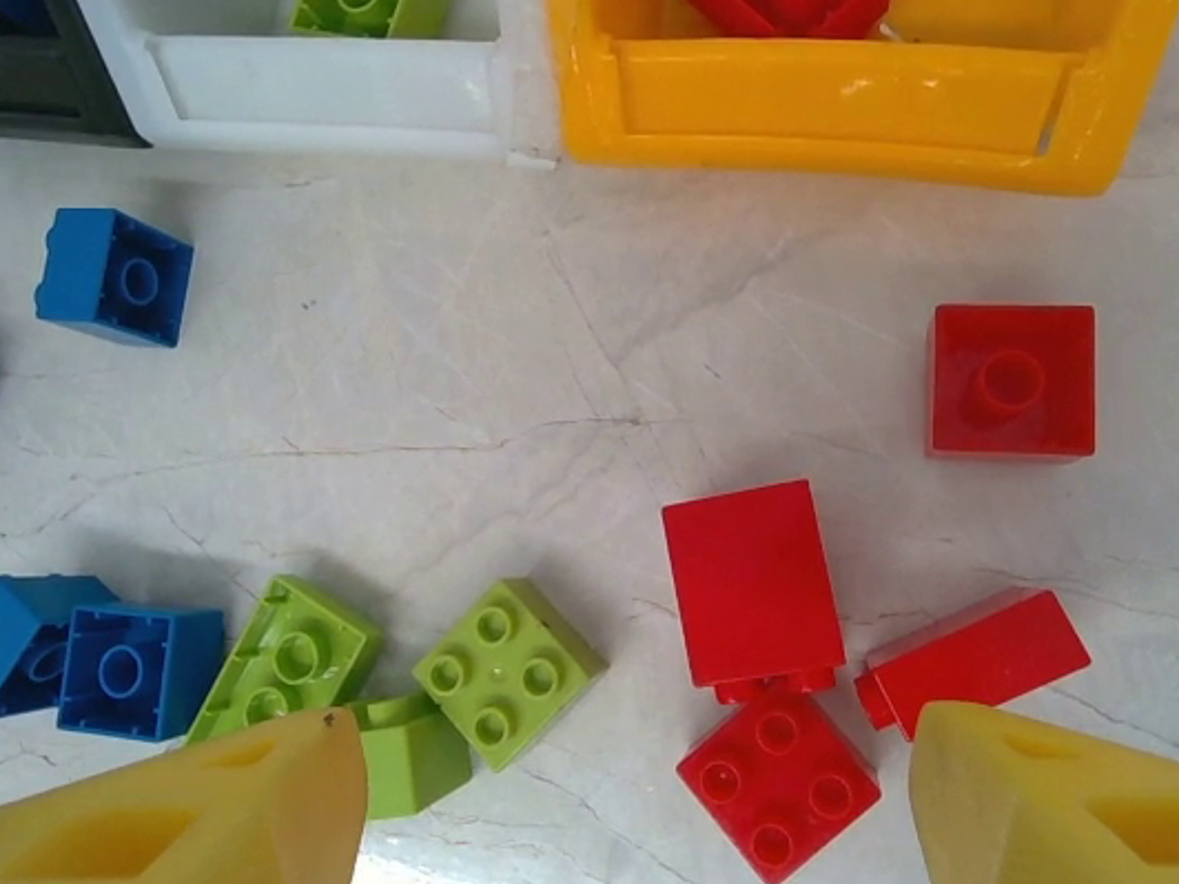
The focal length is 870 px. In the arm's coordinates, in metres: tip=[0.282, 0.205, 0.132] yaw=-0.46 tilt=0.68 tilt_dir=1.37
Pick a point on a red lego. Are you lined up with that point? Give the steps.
Red lego: at (776, 776)
Spot straight below the gripper: (721, 678)
Gap right in the picture ≈ 0.010 m
Gap up in the picture ≈ -0.022 m
Picture right, in the arm's axes = (cos(yaw), sin(yaw)) = (cos(-0.46), sin(-0.46)) = (0.896, -0.444)
Picture up, in the arm's axes = (-sin(yaw), cos(yaw)) = (0.444, 0.896)
Move = gap right × picture right + gap up × picture up = 0.010 × (0.896, -0.444) + (-0.022) × (0.444, 0.896) = (-0.001, -0.024) m
Target = tip + move = (0.282, 0.205) + (-0.001, -0.024) = (0.281, 0.181) m
Distance to move = √((-0.001)² + (-0.024)²) = 0.024 m
Lined up (within 0.02 m)? 0.024 ≥ 0.02, so no
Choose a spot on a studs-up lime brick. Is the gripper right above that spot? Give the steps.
Studs-up lime brick: at (510, 665)
Spot straight below the gripper: (721, 678)
Gap right in the picture ≈ -0.050 m
Gap up in the picture ≈ 0.001 m
Picture right, in the arm's axes = (cos(yaw), sin(yaw)) = (cos(-0.46), sin(-0.46)) = (0.896, -0.444)
Picture up, in the arm's axes = (-sin(yaw), cos(yaw)) = (0.444, 0.896)
Move = gap right × picture right + gap up × picture up = -0.050 × (0.896, -0.444) + 0.001 × (0.444, 0.896) = (-0.044, 0.023) m
Target = tip + move = (0.282, 0.205) + (-0.044, 0.023) = (0.238, 0.228) m
Distance to move = √((-0.044)² + 0.023²) = 0.050 m
Lined up (within 0.02 m)? 0.050 ≥ 0.02, so no
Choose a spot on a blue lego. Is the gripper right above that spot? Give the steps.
Blue lego: at (116, 275)
Spot straight below the gripper: (721, 678)
Gap right in the picture ≈ -0.162 m
Gap up in the picture ≈ 0.104 m
Picture right, in the arm's axes = (cos(yaw), sin(yaw)) = (cos(-0.46), sin(-0.46)) = (0.896, -0.444)
Picture up, in the arm's axes = (-sin(yaw), cos(yaw)) = (0.444, 0.896)
Move = gap right × picture right + gap up × picture up = -0.162 × (0.896, -0.444) + 0.104 × (0.444, 0.896) = (-0.099, 0.165) m
Target = tip + move = (0.282, 0.205) + (-0.099, 0.165) = (0.183, 0.370) m
Distance to move = √((-0.099)² + 0.165²) = 0.192 m
Lined up (within 0.02 m)? 0.192 ≥ 0.02, so no
